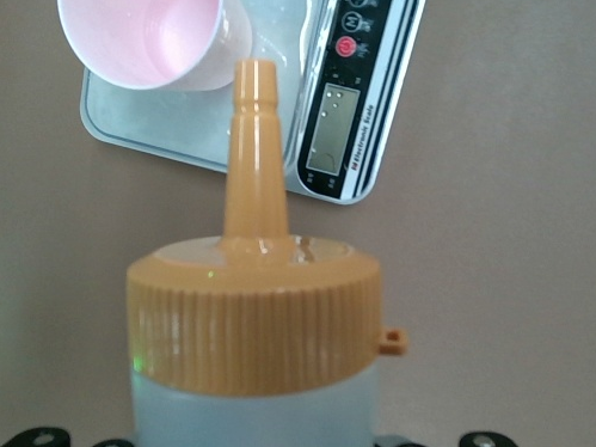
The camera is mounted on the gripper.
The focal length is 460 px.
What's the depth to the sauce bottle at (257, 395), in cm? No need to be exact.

7

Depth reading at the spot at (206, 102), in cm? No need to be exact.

29

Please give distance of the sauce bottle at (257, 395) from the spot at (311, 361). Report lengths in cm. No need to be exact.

1

